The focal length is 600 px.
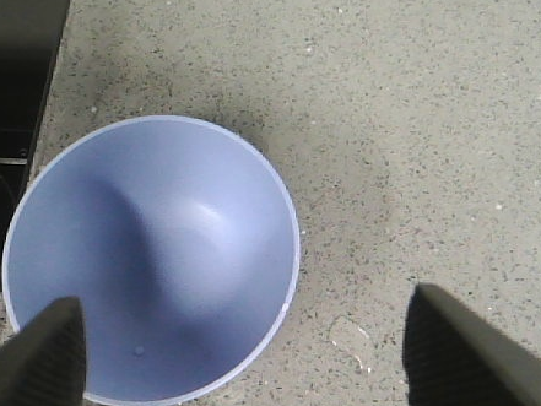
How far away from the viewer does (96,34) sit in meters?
0.431

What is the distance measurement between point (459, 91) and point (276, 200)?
169 mm

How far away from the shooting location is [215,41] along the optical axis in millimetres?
427

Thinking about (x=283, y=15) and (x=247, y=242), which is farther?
(x=283, y=15)

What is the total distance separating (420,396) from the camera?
0.366 feet

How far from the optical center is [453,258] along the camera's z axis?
368 mm

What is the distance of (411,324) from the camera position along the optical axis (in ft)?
0.370

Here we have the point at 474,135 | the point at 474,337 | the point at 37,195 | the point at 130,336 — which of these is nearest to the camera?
the point at 474,337

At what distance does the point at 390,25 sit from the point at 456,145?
4.02 inches

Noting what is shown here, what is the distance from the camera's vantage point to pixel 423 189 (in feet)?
1.258

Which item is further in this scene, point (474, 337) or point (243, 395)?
point (243, 395)

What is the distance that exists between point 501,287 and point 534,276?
2.1 centimetres

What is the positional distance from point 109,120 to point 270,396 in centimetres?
20.7

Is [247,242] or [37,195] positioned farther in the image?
[247,242]

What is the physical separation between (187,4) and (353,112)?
0.151m

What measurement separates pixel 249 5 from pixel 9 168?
205 millimetres

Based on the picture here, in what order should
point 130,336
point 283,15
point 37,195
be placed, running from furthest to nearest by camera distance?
point 283,15 → point 130,336 → point 37,195

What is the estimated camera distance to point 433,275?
0.365 metres

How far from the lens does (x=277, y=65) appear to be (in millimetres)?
419

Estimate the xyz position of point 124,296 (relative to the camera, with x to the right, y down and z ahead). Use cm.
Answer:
(-8.5, 5.4, 35.0)

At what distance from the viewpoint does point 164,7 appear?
43.8 cm

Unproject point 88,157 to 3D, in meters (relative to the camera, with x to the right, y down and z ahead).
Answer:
(-0.099, -0.025, 0.324)

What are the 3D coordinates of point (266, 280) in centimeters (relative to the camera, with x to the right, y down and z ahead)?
(-0.2, 4.2, 33.3)
